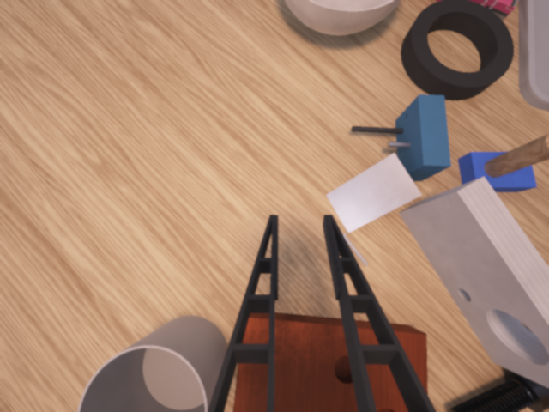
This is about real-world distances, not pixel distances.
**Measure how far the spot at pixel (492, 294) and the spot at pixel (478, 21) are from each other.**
29.5 centimeters

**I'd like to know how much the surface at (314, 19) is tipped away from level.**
74°

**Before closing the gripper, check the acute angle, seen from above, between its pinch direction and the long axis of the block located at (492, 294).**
62°

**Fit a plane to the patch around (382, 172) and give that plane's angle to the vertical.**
55°

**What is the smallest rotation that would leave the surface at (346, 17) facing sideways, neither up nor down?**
4°

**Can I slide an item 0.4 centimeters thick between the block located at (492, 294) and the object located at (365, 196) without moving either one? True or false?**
true

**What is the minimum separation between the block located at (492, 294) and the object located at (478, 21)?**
12.5 centimeters

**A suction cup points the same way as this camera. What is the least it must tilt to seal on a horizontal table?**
11°

